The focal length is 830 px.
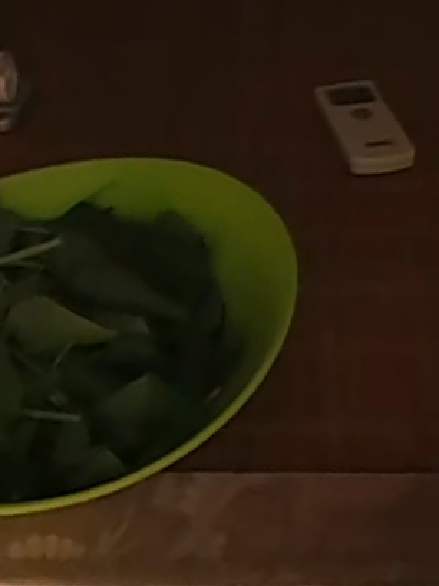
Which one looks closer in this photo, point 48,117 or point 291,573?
point 291,573

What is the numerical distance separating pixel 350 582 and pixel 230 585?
0.207ft

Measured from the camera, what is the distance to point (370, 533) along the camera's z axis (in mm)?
458

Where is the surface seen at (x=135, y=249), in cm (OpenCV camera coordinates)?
(-5.4, -2.8, 53.1)

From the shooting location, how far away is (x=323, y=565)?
445 mm

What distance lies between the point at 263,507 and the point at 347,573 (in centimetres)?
5.9

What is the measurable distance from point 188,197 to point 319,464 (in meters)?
0.192

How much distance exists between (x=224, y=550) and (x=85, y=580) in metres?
0.076

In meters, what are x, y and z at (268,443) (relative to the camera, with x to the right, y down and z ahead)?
(0.030, 0.091, 0.507)

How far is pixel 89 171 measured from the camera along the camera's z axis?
1.901 feet

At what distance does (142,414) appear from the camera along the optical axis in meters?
0.437

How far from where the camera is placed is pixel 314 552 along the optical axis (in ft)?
1.476

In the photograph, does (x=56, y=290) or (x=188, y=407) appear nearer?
(x=188, y=407)

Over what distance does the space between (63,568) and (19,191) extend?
0.256 m

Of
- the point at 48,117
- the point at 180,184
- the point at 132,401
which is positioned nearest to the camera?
the point at 132,401

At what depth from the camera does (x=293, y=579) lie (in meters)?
0.441

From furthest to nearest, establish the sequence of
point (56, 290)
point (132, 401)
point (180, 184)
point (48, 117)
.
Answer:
point (48, 117), point (180, 184), point (56, 290), point (132, 401)

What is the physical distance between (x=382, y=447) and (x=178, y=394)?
137mm

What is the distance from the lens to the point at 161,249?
53.3 cm

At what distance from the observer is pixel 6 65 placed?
787mm

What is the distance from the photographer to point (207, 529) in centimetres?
46.5

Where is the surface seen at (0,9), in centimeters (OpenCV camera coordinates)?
(-38.4, -49.6, 142.3)

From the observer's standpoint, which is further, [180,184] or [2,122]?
[2,122]
